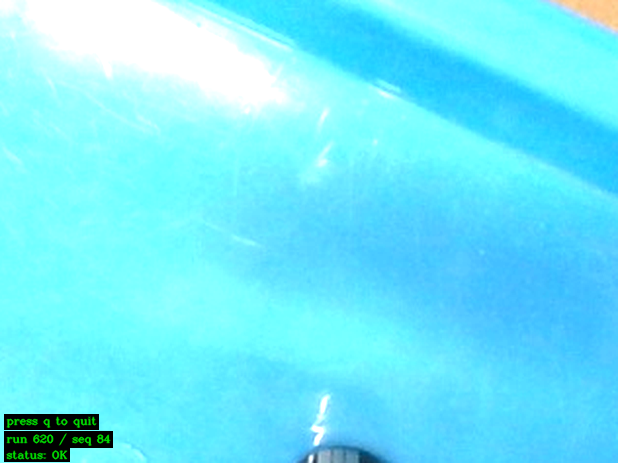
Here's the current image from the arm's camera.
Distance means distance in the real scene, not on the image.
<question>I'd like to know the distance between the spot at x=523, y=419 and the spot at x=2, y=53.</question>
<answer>14.1 cm</answer>
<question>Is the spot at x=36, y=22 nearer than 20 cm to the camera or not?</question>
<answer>yes</answer>
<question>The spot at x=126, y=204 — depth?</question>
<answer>17.1 cm</answer>
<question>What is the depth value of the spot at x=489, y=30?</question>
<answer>13.6 cm</answer>
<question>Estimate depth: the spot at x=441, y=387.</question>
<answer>17.3 cm</answer>
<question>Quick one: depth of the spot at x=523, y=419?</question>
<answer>17.2 cm</answer>
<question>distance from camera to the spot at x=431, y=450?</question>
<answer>17.5 cm</answer>
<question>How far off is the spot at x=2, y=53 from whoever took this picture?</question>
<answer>16.8 cm</answer>
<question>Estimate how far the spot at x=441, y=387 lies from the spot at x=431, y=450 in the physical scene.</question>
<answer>1.6 cm</answer>
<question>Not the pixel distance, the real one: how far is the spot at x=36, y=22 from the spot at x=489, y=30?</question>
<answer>9.5 cm</answer>
